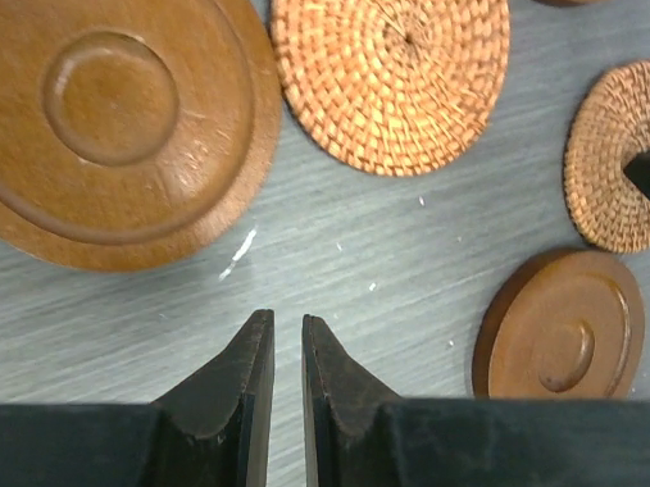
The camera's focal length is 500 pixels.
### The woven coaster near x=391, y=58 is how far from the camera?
Around 19.6 centimeters.

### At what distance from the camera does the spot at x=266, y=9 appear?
Its depth is about 17.8 centimeters.

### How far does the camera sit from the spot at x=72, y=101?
It's 15.1 centimeters away.

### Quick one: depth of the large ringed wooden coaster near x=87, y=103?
The large ringed wooden coaster near x=87, y=103 sits about 15.3 centimeters away.

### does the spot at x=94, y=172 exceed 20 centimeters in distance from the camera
No.

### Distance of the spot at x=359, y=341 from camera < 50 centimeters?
Yes.

